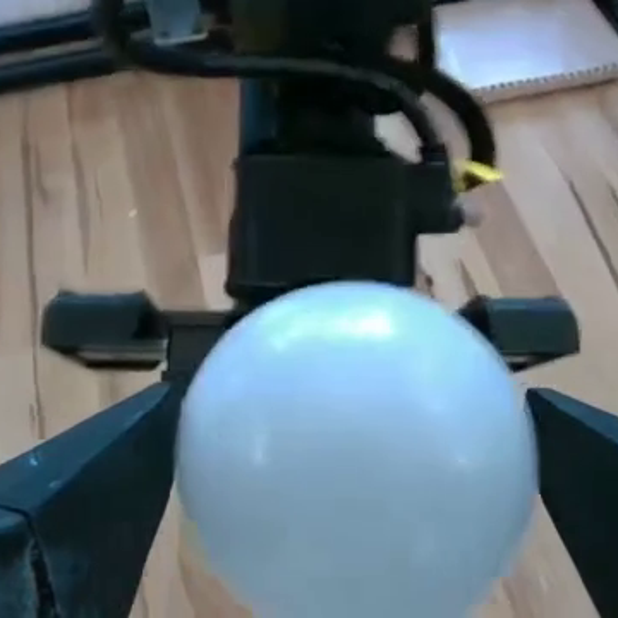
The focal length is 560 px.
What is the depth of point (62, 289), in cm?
43.4
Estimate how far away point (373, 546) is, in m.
0.083
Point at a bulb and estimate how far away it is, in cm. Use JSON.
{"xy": [357, 440], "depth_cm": 8.3}
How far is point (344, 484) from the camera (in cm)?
8.3
